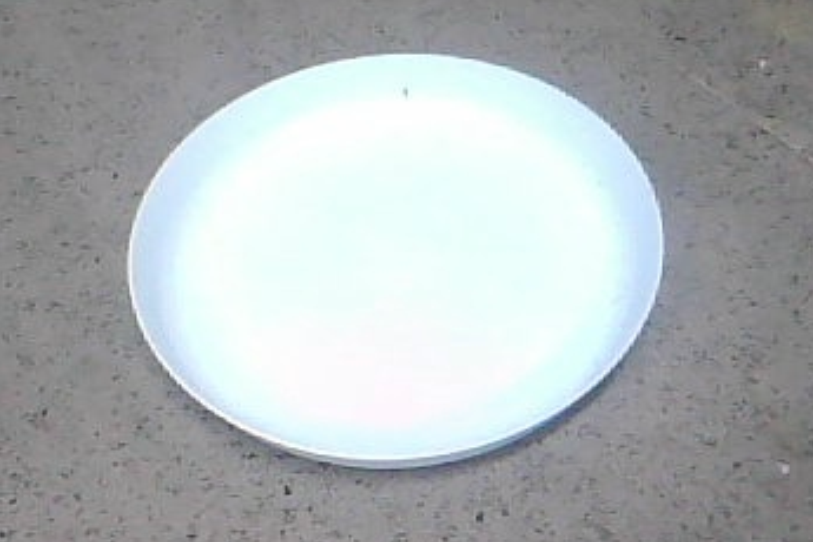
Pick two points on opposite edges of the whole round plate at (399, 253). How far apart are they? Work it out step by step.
Actual span ≈ 18.0 cm
Opposite edges: (130, 260), (661, 260)
Span in pixels = 661 - 130 = 531 px
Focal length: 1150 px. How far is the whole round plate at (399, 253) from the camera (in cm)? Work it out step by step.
Distance from the camera = focal length · actual span / span in pixels = 1150 · 18.0 / 531 = 39.0 cm
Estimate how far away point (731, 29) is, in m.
0.47
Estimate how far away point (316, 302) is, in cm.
40.2
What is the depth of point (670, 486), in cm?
35.8
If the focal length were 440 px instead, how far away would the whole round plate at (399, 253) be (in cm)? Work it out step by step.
Distance from the camera = focal length · actual span / span in pixels = 440 · 18.0 / 531 = 14.9 cm
